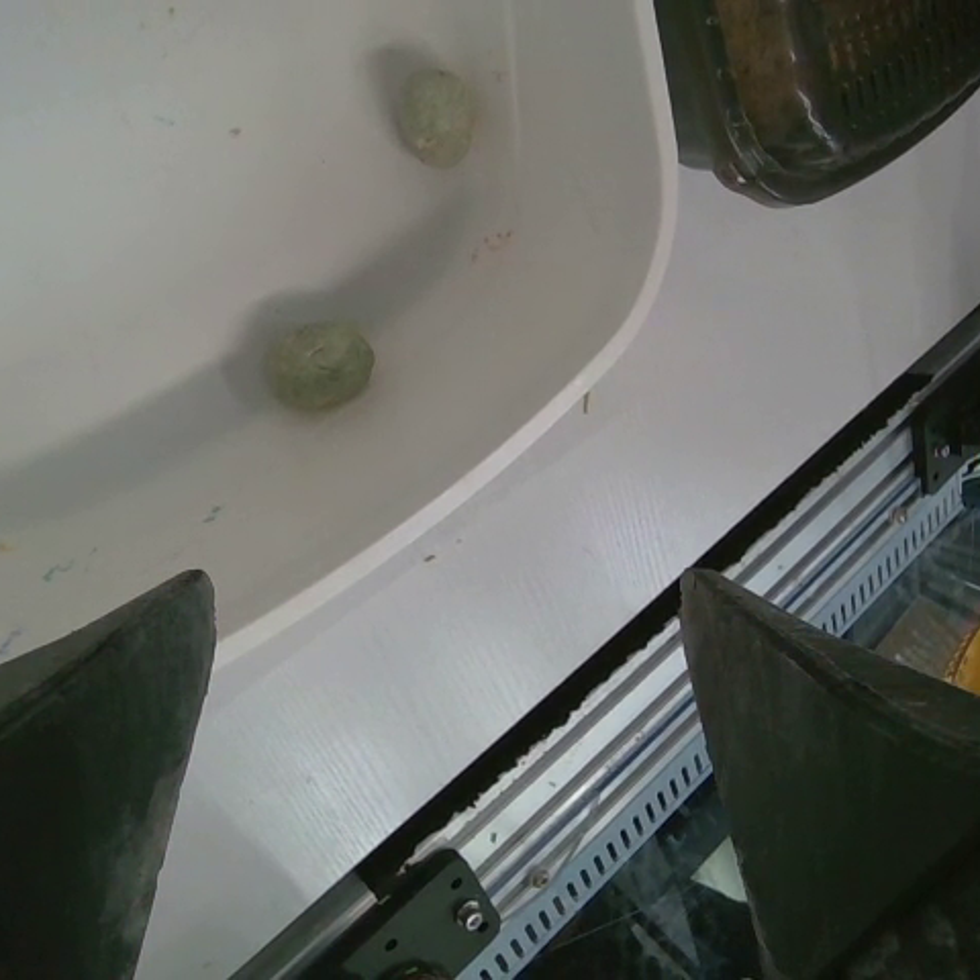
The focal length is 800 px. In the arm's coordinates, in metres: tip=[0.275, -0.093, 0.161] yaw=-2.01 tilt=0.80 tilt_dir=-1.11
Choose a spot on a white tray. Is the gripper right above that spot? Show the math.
White tray: at (72, 203)
Where the gripper would land: (214, 448)
Gap right in the picture ~ -0.034 m
Gap up in the picture ~ 0.077 m
Picture right, in the arm's axes = (cos(yaw), sin(yaw)) = (cos(-2.01), sin(-2.01)) = (-0.425, -0.905)
Picture up, in the arm's axes = (-sin(yaw), cos(yaw)) = (0.905, -0.425)
Move = gap right * picture right + gap up * picture up = -0.034 * (-0.425, -0.905) + 0.077 * (0.905, -0.425) = (0.084, -0.002) m
Goal = tip + move = (0.275, -0.093) + (0.084, -0.002) = (0.359, -0.095) m
Length of the move = sqrt(0.084**2 + (-0.002)**2) = 0.084 m
Lined up (within 0.02 m)? 0.084 >= 0.02, so no
